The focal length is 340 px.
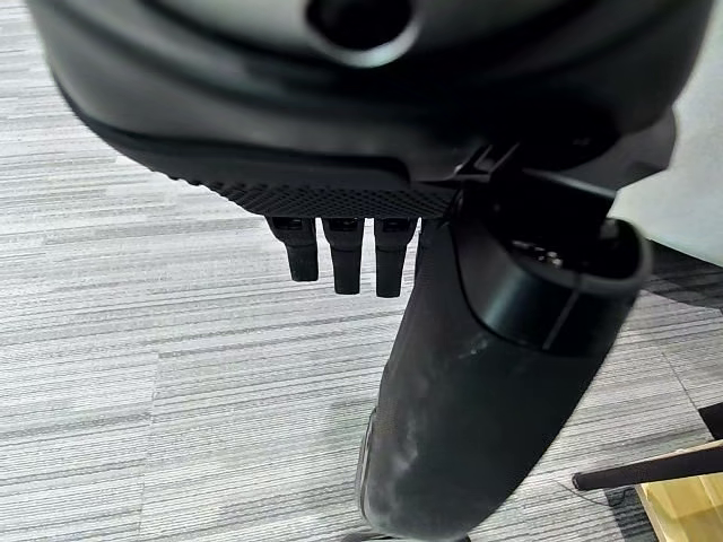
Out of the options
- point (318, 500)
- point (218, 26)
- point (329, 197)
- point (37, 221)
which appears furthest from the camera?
point (37, 221)

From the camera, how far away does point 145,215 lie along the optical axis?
0.745m

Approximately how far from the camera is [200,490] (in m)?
0.514

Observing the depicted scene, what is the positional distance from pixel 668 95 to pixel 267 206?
81mm

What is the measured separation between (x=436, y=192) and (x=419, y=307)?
0.024m

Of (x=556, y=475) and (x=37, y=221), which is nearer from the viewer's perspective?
(x=556, y=475)

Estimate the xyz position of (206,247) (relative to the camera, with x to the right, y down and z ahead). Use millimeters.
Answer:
(-361, -74, 719)

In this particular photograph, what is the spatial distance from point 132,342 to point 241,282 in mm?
209

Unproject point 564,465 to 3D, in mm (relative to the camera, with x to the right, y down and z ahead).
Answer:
(310, 305, 573)

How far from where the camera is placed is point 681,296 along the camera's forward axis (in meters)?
0.760

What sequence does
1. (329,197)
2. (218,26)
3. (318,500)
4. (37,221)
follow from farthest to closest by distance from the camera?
(37,221) → (318,500) → (329,197) → (218,26)

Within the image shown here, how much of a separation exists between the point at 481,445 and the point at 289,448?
1.839ft

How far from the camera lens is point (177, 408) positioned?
0.566 meters

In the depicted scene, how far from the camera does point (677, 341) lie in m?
0.704

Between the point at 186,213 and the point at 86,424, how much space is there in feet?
1.430

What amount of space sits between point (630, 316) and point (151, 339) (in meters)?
0.947

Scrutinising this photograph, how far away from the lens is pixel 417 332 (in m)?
0.073

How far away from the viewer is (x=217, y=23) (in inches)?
1.66

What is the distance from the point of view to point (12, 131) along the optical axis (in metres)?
0.824

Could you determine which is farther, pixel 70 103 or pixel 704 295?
pixel 704 295

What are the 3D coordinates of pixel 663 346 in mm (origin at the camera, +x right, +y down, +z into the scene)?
(580, 128, 697)

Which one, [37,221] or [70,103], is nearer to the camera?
[70,103]

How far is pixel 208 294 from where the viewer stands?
670mm
